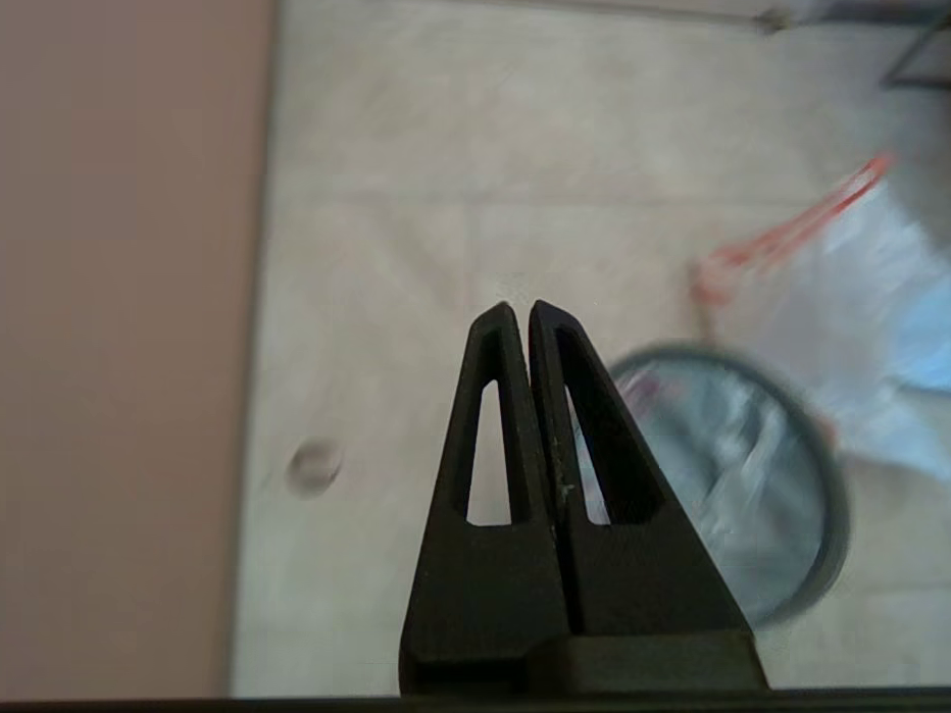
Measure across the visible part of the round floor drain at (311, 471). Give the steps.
Actual size ≈ 7.5 cm
Edges: (300, 495), (327, 439)
Size in pixels = √((327 − 300)² + (495 − 439)²) = 62 px
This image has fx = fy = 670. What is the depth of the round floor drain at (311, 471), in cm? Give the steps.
Distance from the camera = focal length × actual size ÷ size in pixels = 670 × 7.5 ÷ 62 = 81.0 cm
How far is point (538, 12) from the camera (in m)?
1.30
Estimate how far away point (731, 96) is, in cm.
125.6
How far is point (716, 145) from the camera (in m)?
1.19
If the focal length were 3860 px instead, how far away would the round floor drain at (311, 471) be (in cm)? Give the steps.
Distance from the camera = focal length × actual size ÷ size in pixels = 3860 × 7.5 ÷ 62 = 466.9 cm
